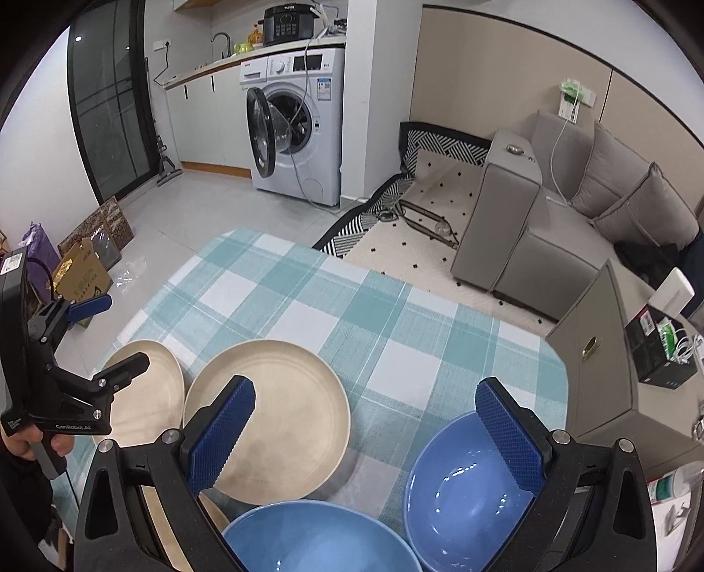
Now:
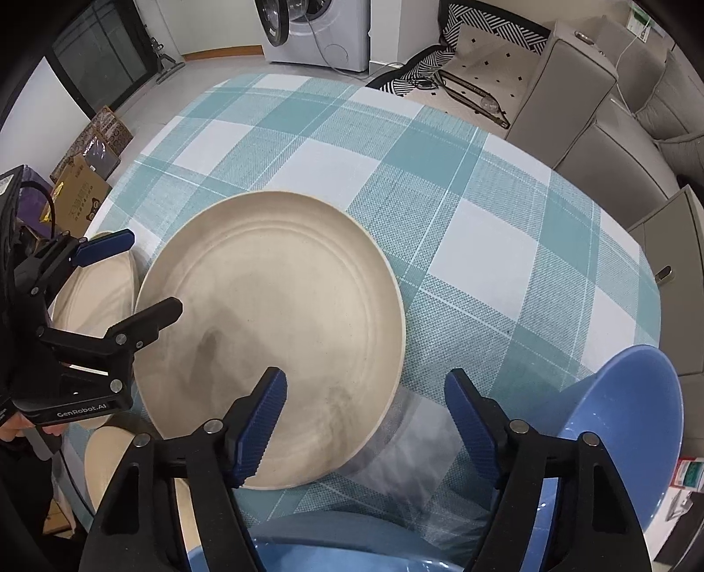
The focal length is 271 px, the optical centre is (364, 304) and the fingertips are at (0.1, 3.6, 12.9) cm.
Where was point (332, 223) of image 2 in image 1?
[308, 360]
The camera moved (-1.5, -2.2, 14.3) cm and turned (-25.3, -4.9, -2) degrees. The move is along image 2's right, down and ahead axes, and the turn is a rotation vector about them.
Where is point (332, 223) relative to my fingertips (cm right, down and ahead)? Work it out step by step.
In image 1: (308, 360)
Lens distortion: too large to triangulate
Estimated depth ≈ 17.1 cm
Right of the camera ≈ -2.1 cm
Down from the camera ≈ -5.3 cm
From the fingertips = (right, down, depth) - fingertips = (-2.1, -5.3, 17.1) - (0.1, 3.6, 12.9) = (-2.2, -8.9, 4.2) cm
Between the fingers? no
